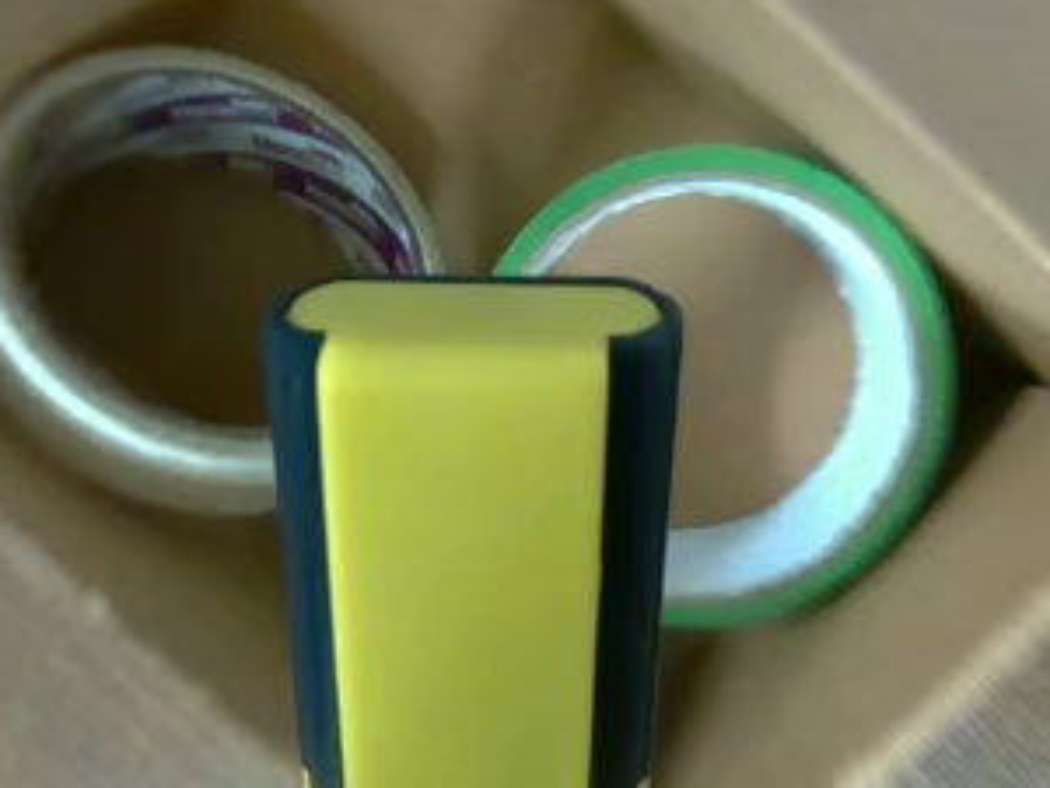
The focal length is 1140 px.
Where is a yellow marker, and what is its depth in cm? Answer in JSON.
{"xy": [470, 394], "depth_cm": 6.0}
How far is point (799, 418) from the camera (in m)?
0.257
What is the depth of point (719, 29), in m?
0.184
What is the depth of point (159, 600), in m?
0.195
